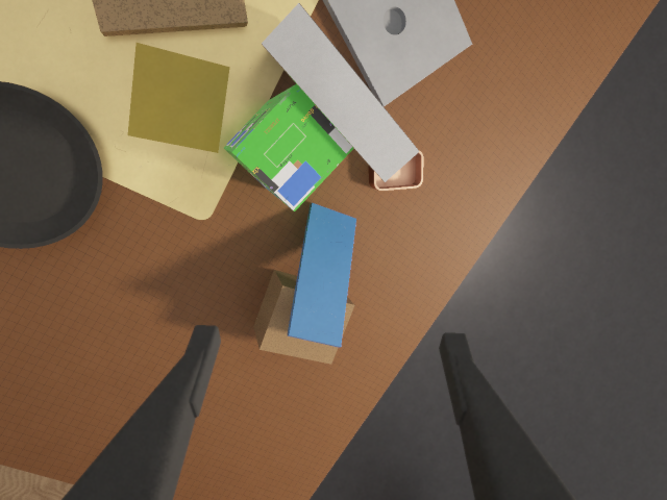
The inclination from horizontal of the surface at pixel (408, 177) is 1 degree.
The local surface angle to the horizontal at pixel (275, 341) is 0 degrees.
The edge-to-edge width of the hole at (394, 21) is 31 mm.
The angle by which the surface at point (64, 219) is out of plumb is 59 degrees.
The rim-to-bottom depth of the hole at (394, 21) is 11 mm.
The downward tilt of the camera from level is 67 degrees.
